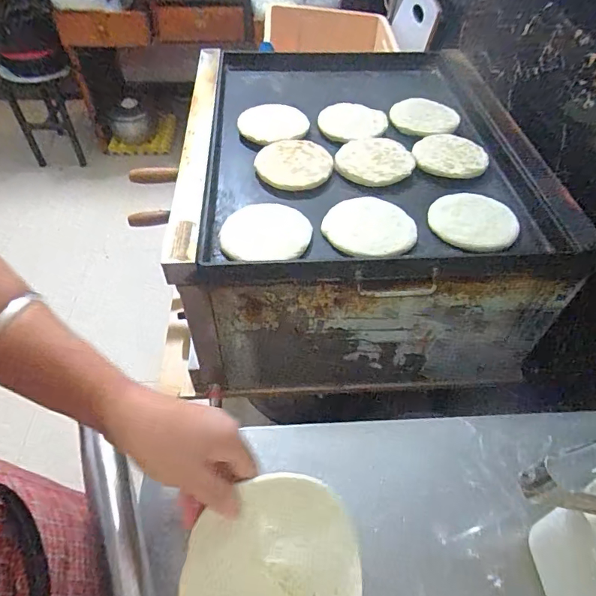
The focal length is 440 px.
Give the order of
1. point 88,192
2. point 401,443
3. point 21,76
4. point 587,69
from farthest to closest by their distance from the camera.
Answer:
1. point 88,192
2. point 21,76
3. point 587,69
4. point 401,443

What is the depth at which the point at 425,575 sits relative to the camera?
0.377 meters

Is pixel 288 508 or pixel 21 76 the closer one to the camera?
pixel 288 508

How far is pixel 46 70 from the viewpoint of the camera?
1684mm

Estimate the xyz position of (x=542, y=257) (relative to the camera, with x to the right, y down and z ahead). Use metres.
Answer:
(0.315, -0.052, 0.569)

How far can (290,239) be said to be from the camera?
612 millimetres

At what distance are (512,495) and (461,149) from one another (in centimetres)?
55.8

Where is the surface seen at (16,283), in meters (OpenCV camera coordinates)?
(-0.191, -0.010, 0.299)

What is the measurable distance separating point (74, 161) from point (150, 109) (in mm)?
424

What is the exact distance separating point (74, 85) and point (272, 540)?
206.2cm

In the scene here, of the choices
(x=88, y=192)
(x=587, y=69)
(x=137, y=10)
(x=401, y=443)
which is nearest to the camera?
(x=401, y=443)

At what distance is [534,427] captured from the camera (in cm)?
46.1

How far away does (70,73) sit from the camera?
1.748m

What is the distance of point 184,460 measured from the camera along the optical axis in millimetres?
301

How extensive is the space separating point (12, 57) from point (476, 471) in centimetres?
207.3

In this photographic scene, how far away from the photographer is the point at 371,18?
51.61 inches

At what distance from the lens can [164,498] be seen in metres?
0.416

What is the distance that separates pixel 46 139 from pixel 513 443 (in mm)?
2261

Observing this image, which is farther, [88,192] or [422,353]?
[88,192]

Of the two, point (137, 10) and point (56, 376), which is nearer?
point (56, 376)

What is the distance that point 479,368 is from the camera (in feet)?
2.584

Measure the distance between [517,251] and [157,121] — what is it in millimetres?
1938

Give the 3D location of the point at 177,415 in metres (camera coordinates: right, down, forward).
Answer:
(-0.083, 0.081, 0.304)
